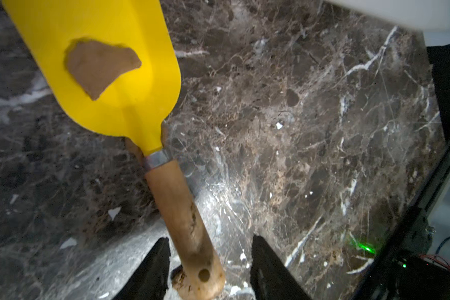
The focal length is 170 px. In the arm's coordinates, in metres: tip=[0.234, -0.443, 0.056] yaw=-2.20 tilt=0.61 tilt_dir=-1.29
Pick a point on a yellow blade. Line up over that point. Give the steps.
Yellow blade: pixel (144, 91)
Spot straight below the gripper: (203, 237)
Error right in the picture ≈ -0.031 m
Error up in the picture ≈ 0.085 m
Picture right, in the arm's axes = (cos(yaw), sin(yaw)) = (cos(-2.20), sin(-2.20)) = (-0.589, -0.808)
Picture up, in the arm's axes = (-sin(yaw), cos(yaw)) = (0.808, -0.589)
Move = error right × picture right + error up × picture up = -0.031 × (-0.589, -0.808) + 0.085 × (0.808, -0.589) = (0.087, -0.025) m
New position = tip + move = (0.234, -0.443) + (0.087, -0.025) = (0.321, -0.468) m
Length of the move = √(0.087² + (-0.025)²) = 0.091 m
Lined up to begin with (within 0.02 m)? 0.091 ≥ 0.02, so no
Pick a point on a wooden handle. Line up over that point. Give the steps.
Wooden handle: pixel (179, 210)
Spot straight below the gripper: (203, 237)
Error right in the picture ≈ -0.013 m
Error up in the picture ≈ 0.016 m
Picture right, in the arm's axes = (cos(yaw), sin(yaw)) = (cos(-2.20), sin(-2.20)) = (-0.589, -0.808)
Picture up, in the arm's axes = (-sin(yaw), cos(yaw)) = (0.808, -0.589)
Move = error right × picture right + error up × picture up = -0.013 × (-0.589, -0.808) + 0.016 × (0.808, -0.589) = (0.021, 0.001) m
New position = tip + move = (0.234, -0.443) + (0.021, 0.001) = (0.255, -0.442) m
Length of the move = √(0.021² + 0.001²) = 0.021 m
Lined up to begin with (within 0.02 m)? 0.021 ≥ 0.02, so no
